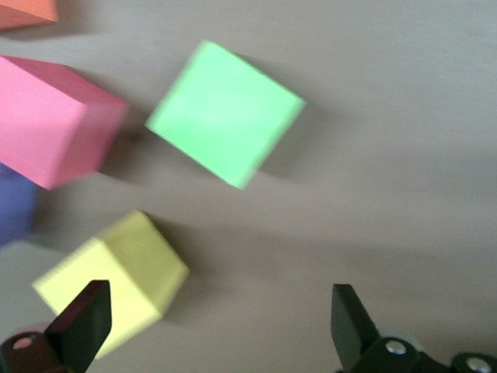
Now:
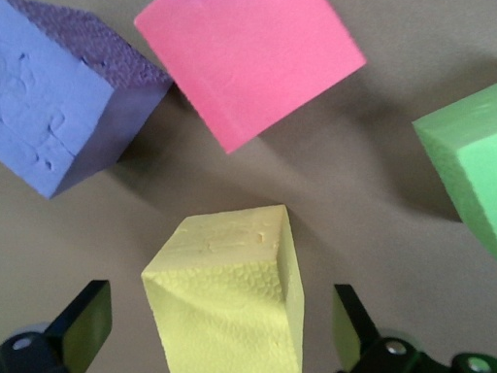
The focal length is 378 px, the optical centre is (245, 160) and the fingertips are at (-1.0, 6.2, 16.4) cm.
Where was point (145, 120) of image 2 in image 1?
[33, 196]
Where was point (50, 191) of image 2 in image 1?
out of view
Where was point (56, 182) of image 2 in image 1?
out of view
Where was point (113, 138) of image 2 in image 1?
[2, 212]
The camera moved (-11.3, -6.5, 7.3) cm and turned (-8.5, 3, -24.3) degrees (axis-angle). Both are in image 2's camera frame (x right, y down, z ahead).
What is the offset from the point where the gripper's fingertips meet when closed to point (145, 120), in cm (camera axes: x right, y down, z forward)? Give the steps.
Same point in image 1: (33, 196)
Lens distortion: small
With the camera's turn undone = (33, 196) rotated by (8.5, -3, 24.3) degrees = (19, 43)
Parallax in x = 19 - 145 = -126 px
Pixels from centre = 19 - 245 = -226 px
Depth = (focal length * move right - pixels from centre * move ahead) / parallax = (378 * (-11.3) - (-226) * 7.3) / (-126) = (-4271.4 - (-1649.8)) / (-126) = -2621.6 / (-126) = 20.8 cm
Right of the camera = (x - centre x) * depth / focal length = (145 - 245) * 20.8 / 378 = -5.5 cm
Down from the camera = (y - centre y) * depth / focal length = (120 - 160) * 20.8 / 378 = -2.2 cm
From the fingertips = (right, down, depth) - fingertips = (-5.5, -2.2, 20.8) - (-1.0, 6.2, 16.4) = (-4.5, -8.4, 4.4) cm
Is that point where the fingertips would close? no
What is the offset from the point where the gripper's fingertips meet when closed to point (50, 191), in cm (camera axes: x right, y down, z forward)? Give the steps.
Same point in image 1: out of view, so can't triangulate
Estimated depth: about 15.9 cm
Right of the camera = (x - centre x) * depth / focal length = (50 - 245) * 15.9 / 378 = -8.2 cm
Down from the camera = (y - centre y) * depth / focal length = (191 - 160) * 15.9 / 378 = 1.3 cm
From the fingertips = (right, down, depth) - fingertips = (-8.2, 1.3, 15.9) - (-1.0, 6.2, 16.4) = (-7.2, -4.9, -0.5) cm
Is that point where the fingertips would close? no
